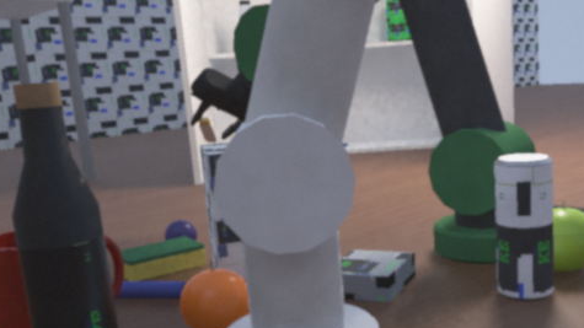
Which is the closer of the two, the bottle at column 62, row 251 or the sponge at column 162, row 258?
bottle
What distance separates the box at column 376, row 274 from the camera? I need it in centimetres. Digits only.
62.8
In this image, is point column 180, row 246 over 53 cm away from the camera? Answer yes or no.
yes
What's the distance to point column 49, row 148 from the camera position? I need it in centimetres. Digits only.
48.9
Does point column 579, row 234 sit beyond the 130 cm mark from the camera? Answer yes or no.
no
